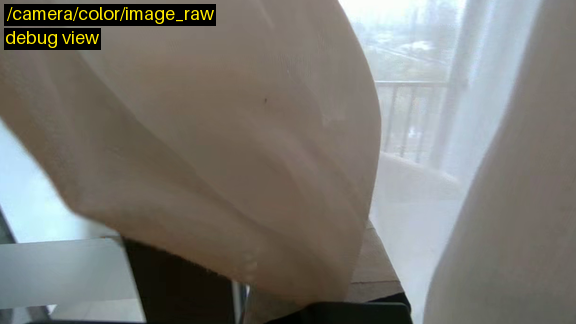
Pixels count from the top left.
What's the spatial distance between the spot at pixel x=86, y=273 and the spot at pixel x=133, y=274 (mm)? 44 mm
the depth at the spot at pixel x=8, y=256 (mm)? 268 mm
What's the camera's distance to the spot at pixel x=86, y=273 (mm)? 280 mm
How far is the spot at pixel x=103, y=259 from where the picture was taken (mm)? 278 mm
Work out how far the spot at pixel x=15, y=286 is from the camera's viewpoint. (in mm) 278 mm
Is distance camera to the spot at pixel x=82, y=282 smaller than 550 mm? yes
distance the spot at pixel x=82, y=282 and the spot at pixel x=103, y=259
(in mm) 34 mm
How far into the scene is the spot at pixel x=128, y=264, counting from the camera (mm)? 279 mm
